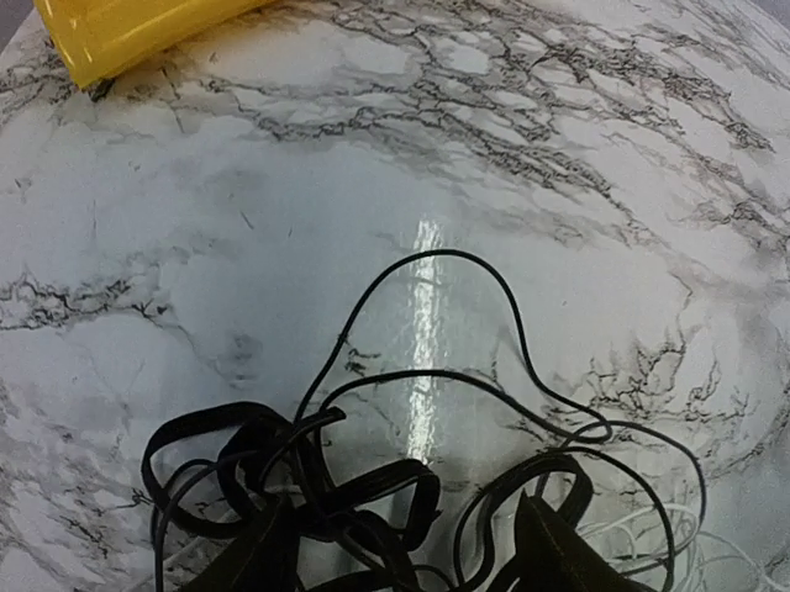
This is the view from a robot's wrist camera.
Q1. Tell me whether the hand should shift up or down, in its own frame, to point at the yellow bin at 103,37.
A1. up

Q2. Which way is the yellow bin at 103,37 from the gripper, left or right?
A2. left

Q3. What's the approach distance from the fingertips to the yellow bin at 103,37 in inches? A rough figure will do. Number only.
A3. 3

